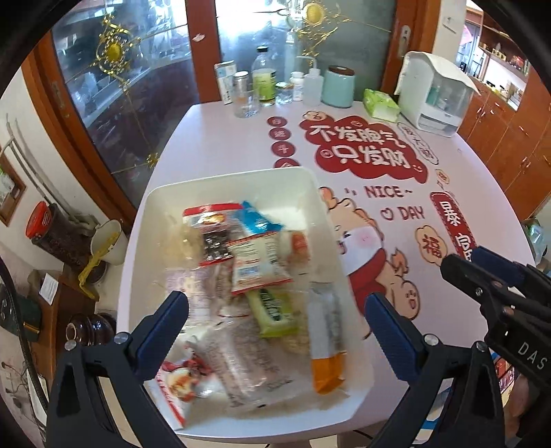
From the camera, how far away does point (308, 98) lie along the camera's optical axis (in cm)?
57.1

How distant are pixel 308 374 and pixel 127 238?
1.353m

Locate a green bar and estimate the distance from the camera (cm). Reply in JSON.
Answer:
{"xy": [274, 312], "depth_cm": 21.9}

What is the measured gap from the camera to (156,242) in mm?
277

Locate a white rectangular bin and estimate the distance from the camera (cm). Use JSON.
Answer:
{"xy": [224, 183], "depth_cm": 29.0}

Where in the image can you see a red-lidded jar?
[41,224]

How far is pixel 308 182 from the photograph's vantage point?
0.293 metres

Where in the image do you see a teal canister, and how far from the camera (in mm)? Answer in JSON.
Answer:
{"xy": [339, 86], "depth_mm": 521}

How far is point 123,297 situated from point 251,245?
231mm

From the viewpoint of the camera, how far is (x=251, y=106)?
20.74 inches

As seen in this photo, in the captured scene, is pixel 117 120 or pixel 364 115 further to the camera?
pixel 117 120

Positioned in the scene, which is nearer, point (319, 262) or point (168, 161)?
point (319, 262)

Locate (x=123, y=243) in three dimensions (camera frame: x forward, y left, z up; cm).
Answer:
(103.5, 89.9, -5.8)

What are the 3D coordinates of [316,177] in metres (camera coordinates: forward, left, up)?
(0.402, -0.084, 0.111)

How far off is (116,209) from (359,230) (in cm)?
128.1

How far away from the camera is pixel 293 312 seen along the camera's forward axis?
9.13 inches

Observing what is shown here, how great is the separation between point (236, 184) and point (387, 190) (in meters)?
0.304

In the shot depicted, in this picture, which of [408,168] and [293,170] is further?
[408,168]

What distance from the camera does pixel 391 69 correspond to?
0.512 metres

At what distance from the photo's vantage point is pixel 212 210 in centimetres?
27.6

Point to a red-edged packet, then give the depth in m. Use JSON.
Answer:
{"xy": [257, 264], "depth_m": 0.247}

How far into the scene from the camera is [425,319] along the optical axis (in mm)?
251

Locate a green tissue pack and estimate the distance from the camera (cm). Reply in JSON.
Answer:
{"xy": [381, 105], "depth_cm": 52.4}
